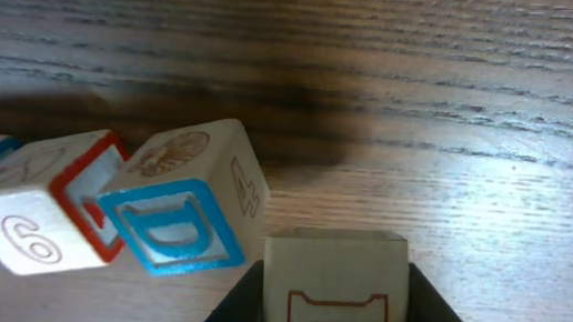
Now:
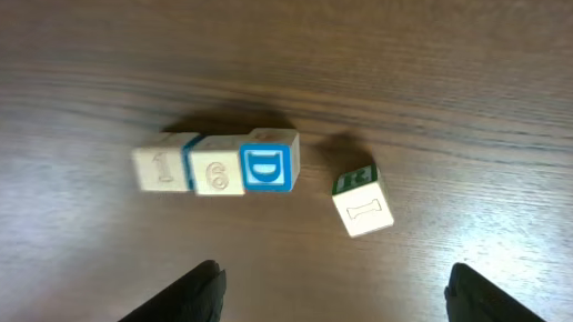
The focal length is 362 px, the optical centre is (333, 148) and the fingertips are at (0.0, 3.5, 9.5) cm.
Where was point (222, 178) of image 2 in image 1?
[44, 244]
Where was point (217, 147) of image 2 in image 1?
[9, 180]
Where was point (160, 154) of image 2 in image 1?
out of view
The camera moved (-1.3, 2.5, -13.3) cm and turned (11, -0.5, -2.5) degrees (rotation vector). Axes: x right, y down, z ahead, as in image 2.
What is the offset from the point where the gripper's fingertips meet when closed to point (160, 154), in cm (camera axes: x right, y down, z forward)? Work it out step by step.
Match in image 1: out of view, so can't triangulate
Depth ≈ 21.3 cm
Right of the camera = (x − centre x) × depth ÷ focal length = (160 − 333) × 21.3 ÷ 362 = -10.2 cm
Down from the camera = (y − centre y) × depth ÷ focal length = (154 − 148) × 21.3 ÷ 362 = 0.4 cm
From the fingertips = (right, down, depth) − fingertips = (-10.2, 0.4, 21.3) − (0.0, 3.5, 9.5) = (-10.2, -3.1, 11.8) cm
Between the fingers? no
